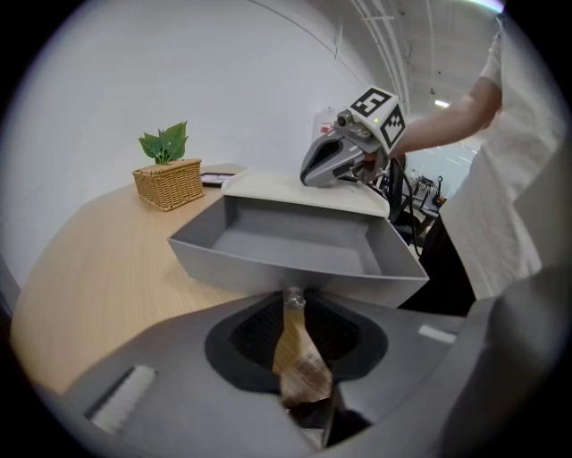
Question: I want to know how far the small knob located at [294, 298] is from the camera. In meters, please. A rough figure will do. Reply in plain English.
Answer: The small knob located at [294, 298] lies at roughly 0.10 meters from the camera.

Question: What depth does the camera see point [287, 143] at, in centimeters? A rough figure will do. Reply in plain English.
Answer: Point [287, 143] is at a depth of 113 centimeters.

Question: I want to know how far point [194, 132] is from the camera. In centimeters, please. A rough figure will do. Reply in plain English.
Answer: From the viewpoint of this photo, point [194, 132] is 62 centimeters away.

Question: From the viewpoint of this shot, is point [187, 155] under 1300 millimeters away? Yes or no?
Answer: yes

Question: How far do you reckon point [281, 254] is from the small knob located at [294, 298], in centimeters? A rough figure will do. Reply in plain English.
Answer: The distance of point [281, 254] from the small knob located at [294, 298] is about 7 centimeters.

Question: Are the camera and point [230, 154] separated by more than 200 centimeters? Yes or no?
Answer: no

